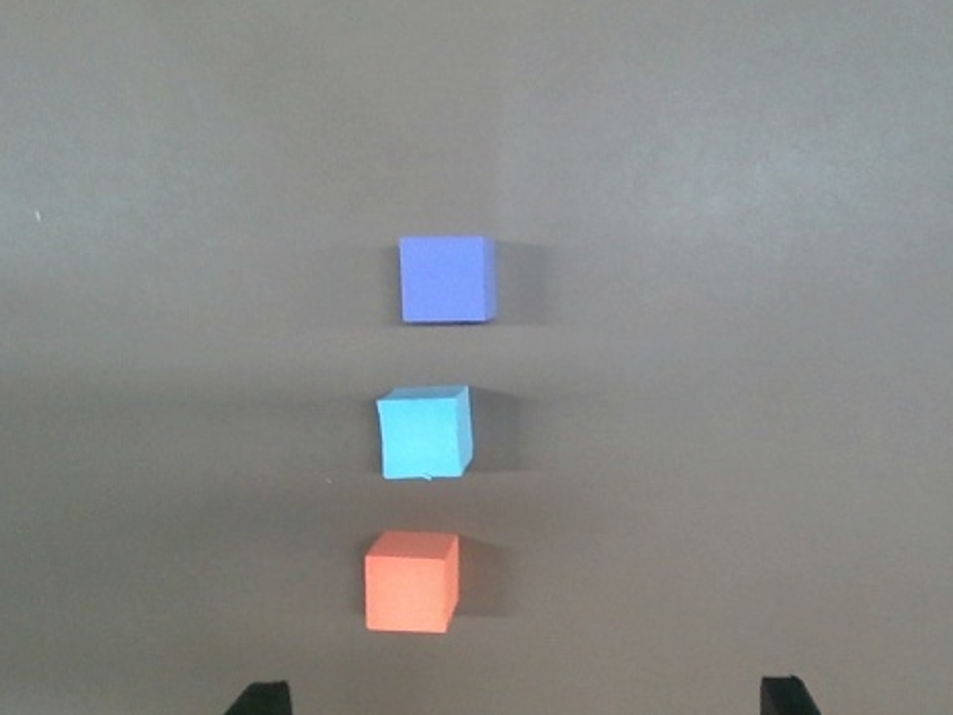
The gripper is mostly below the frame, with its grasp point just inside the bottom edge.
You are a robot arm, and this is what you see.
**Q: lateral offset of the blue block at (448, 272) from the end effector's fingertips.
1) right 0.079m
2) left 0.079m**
2) left 0.079m

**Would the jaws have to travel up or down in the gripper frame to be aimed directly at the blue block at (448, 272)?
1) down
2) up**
2) up

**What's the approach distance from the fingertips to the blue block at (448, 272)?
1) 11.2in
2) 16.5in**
2) 16.5in

